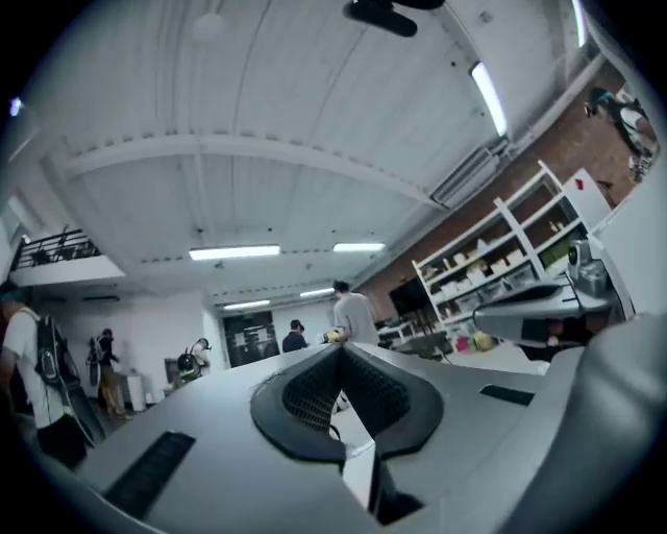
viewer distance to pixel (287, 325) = 501 cm
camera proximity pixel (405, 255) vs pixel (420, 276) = pixel (420, 276)
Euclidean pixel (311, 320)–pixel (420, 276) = 388 cm
